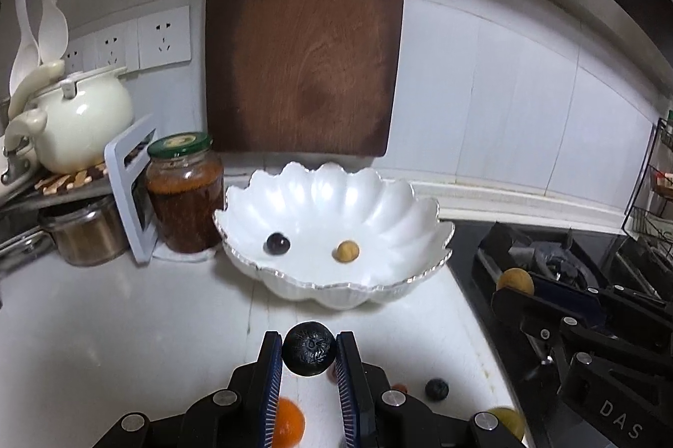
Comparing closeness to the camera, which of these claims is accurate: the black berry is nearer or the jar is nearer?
The black berry is nearer.
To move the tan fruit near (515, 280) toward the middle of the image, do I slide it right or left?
Left.
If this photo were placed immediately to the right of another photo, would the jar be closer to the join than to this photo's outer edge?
Yes.
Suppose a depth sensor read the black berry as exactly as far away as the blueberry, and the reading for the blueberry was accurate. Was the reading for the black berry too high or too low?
Too high.
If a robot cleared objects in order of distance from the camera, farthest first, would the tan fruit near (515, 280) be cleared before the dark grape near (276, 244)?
No.
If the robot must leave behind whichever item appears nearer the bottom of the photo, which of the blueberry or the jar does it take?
The jar.
